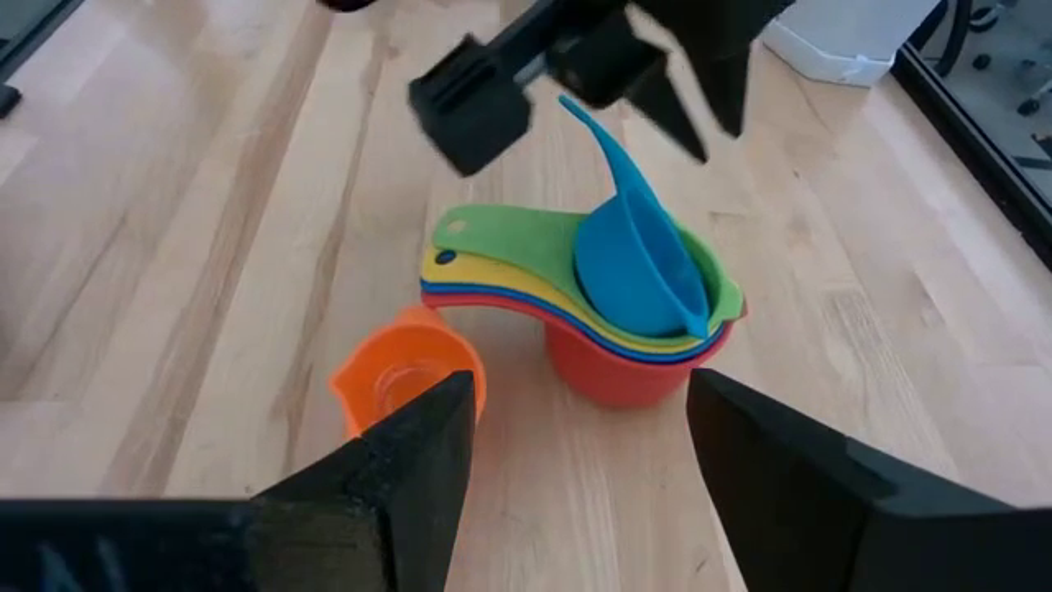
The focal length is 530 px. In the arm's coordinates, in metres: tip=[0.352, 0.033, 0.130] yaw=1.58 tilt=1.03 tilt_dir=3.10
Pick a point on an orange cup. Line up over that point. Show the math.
Orange cup: at (415, 352)
Going straight down, the gripper lands at: (522, 552)
Gap right in the picture ≈ -0.052 m
Gap up in the picture ≈ 0.077 m
Picture right, in the arm's axes = (cos(yaw), sin(yaw)) = (cos(1.58), sin(1.58)) = (-0.009, 1.000)
Picture up, in the arm's axes = (-sin(yaw), cos(yaw)) = (-1.000, -0.009)
Move = gap right × picture right + gap up × picture up = -0.052 × (-0.009, 1.000) + 0.077 × (-1.000, -0.009) = (-0.077, -0.053) m
New position = tip + move = (0.352, 0.033) + (-0.077, -0.053) = (0.275, -0.020) m
Length of the move = √((-0.077)² + (-0.053)²) = 0.093 m
Lined up to begin with (within 0.02 m)? 0.093 ≥ 0.02, so no
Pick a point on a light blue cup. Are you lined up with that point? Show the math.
Light blue cup: at (641, 282)
Going straight down, the gripper lands at: (522, 552)
Gap right in the picture ≈ 0.041 m
Gap up in the picture ≈ 0.086 m
Picture right, in the arm's axes = (cos(yaw), sin(yaw)) = (cos(1.58), sin(1.58)) = (-0.009, 1.000)
Picture up, in the arm's axes = (-sin(yaw), cos(yaw)) = (-1.000, -0.009)
Move = gap right × picture right + gap up × picture up = 0.041 × (-0.009, 1.000) + 0.086 × (-1.000, -0.009) = (-0.086, 0.040) m
New position = tip + move = (0.352, 0.033) + (-0.086, 0.040) = (0.266, 0.073) m
Length of the move = √((-0.086)² + 0.040²) = 0.095 m
Lined up (within 0.02 m)? 0.095 ≥ 0.02, so no
